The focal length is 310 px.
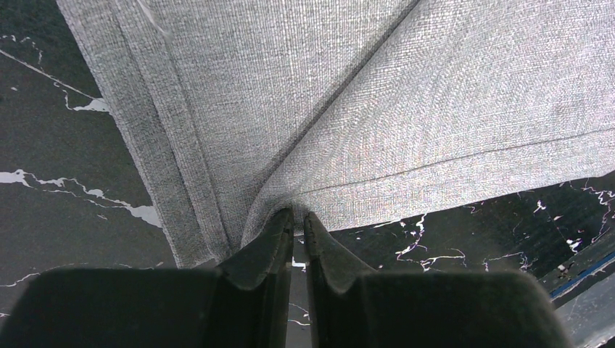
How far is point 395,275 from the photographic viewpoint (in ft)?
0.110

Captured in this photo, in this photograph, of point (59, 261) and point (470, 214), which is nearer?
point (59, 261)

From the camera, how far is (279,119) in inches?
4.62

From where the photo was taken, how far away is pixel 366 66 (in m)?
0.113

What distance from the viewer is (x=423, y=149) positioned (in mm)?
142

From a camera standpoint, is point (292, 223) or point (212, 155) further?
point (292, 223)

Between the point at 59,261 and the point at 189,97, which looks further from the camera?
the point at 59,261

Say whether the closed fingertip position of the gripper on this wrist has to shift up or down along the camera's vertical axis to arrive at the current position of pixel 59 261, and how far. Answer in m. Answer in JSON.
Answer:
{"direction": "down", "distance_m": 0.018}

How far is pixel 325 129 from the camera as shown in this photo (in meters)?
0.120

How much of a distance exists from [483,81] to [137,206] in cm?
15.2

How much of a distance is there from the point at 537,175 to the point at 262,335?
0.556 feet

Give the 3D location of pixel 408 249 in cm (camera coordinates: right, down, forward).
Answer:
(6.9, 4.7, 20.3)

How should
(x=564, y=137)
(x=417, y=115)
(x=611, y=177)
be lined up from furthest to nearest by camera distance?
(x=611, y=177) → (x=564, y=137) → (x=417, y=115)

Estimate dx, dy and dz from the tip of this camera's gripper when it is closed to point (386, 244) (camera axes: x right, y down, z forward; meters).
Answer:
(0.054, 0.024, 0.043)

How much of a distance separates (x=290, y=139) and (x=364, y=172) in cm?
3.9

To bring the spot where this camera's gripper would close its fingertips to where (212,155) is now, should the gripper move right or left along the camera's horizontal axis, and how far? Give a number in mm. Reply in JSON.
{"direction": "left", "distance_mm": 31}

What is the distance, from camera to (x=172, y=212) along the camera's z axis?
122mm

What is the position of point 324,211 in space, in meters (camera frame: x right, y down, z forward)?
(0.011, 0.016, 0.146)

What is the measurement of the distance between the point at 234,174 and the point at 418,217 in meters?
0.115

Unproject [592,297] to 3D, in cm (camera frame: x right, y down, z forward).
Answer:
(37.9, 15.7, 40.4)

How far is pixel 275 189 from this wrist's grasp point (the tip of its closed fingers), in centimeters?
2.3

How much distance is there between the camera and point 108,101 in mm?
95

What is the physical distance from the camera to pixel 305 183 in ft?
0.446

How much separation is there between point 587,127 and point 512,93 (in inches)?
2.32

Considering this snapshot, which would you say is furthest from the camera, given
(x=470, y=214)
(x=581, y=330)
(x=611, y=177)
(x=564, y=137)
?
(x=581, y=330)

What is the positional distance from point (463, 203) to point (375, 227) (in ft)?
0.157

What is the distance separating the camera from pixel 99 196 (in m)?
0.117
